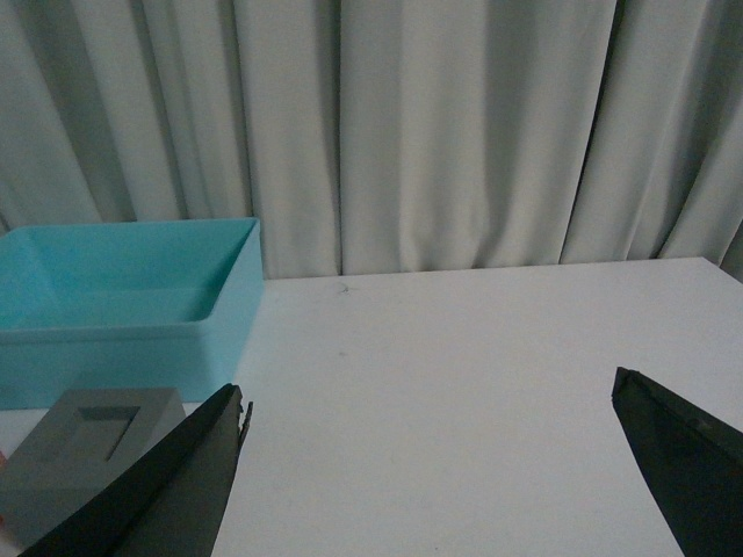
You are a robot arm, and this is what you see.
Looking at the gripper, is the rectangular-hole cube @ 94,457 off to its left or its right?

left

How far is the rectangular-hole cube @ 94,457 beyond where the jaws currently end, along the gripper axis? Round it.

about 14cm

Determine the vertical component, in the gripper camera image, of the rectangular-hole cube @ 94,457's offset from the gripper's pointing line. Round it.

down: 20cm

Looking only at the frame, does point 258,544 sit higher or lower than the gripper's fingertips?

lower

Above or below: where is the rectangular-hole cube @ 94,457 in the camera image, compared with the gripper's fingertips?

below

